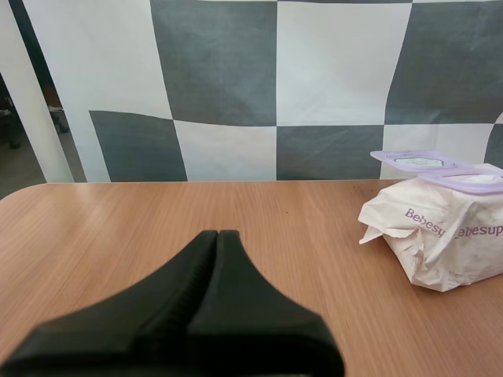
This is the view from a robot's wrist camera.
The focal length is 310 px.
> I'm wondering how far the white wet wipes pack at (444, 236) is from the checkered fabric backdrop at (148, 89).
Roughly 403 mm.
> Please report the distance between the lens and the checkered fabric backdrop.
Roughly 435 mm.
